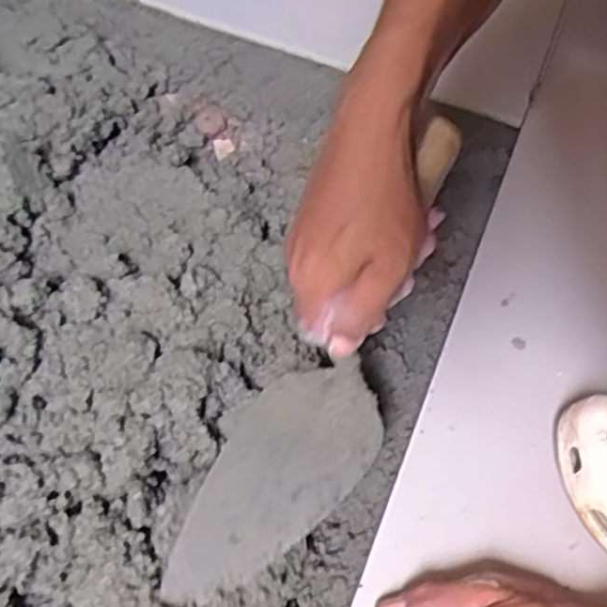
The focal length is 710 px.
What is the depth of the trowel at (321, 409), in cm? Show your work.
Opposite edges: (462, 142), (161, 596)
Physical span ~ 32.0 cm
Span in the image = sqrt((462 - 161)**2 + (596 - 142)**2) = 545 px
Depth = focal length * physical span / span in the image = 710 * 32.0 / 545 = 41.7 cm
